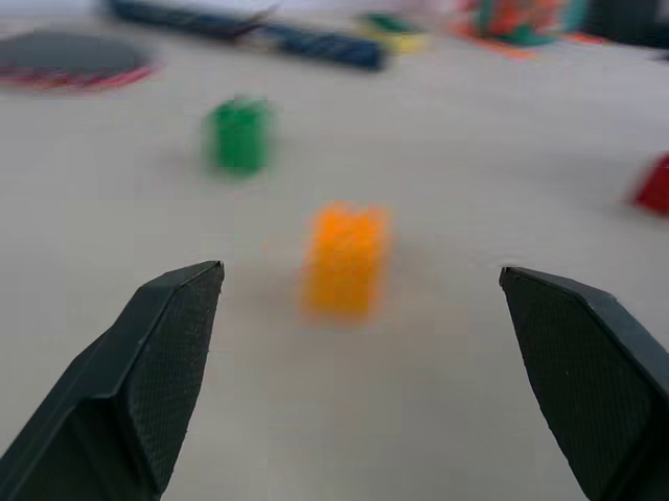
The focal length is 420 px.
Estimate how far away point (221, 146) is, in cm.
25.7
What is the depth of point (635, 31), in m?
0.82
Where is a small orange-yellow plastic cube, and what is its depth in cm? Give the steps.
Position in the image: (349, 240)
Endpoints: (337, 315), (352, 211)
Size in pixels = √((352 − 337)² + (315 − 211)²) = 105 px
Real size ≈ 4.6 cm
Depth = focal length × real size / size in pixels = 420 × 4.6 / 105 = 18.4 cm
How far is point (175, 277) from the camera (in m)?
0.08
